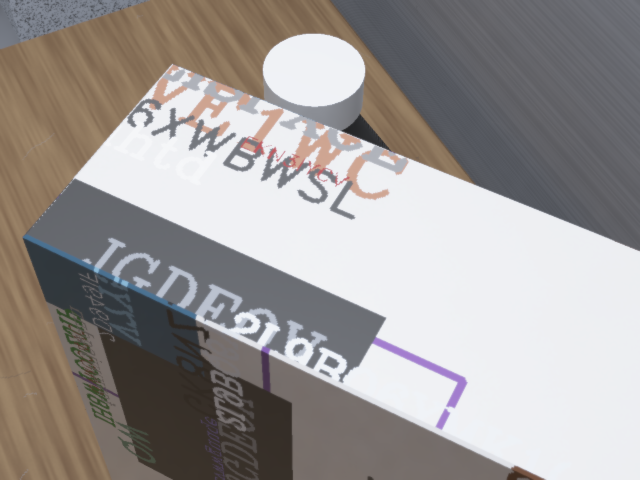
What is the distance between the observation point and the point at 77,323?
0.260 meters

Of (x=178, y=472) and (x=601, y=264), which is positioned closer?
(x=601, y=264)

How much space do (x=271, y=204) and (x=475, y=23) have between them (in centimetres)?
31.8

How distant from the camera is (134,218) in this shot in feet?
0.786

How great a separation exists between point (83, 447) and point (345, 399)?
25.2 centimetres

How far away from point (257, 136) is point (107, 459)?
0.136 meters

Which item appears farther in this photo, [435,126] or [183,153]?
[435,126]

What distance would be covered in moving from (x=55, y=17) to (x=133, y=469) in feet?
3.977

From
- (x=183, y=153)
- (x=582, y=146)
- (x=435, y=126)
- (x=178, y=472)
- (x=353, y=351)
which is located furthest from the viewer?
(x=435, y=126)

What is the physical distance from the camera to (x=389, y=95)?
22.20 inches

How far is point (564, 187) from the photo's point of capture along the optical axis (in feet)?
1.680

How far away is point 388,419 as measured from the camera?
0.215 metres

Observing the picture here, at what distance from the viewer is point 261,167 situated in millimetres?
249

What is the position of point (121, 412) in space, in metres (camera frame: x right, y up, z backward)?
(-0.056, -0.049, -0.294)

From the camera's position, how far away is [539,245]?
0.237m

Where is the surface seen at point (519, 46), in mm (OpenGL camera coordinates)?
(97, 94, -500)

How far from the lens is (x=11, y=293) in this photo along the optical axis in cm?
48.5

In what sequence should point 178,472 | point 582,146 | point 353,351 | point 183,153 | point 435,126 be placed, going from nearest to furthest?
point 353,351, point 183,153, point 178,472, point 582,146, point 435,126

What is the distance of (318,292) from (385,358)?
2.2 centimetres

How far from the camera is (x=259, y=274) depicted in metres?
0.231

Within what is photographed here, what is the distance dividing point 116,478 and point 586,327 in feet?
0.608

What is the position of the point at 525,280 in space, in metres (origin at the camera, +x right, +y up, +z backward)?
(0.046, -0.009, -0.231)
